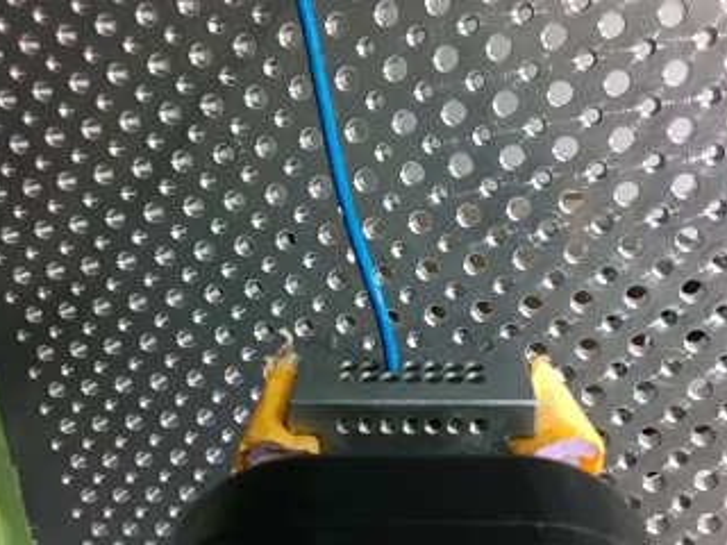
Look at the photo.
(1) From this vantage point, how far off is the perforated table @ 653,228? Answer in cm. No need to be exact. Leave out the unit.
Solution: 25
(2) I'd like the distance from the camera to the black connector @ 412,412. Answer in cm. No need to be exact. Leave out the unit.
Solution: 11
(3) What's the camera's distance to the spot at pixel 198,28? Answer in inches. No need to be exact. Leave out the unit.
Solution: 11
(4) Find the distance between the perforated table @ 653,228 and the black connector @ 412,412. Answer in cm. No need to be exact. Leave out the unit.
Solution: 18
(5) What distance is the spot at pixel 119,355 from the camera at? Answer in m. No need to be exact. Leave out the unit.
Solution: 0.34
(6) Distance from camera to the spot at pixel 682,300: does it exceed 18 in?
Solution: No
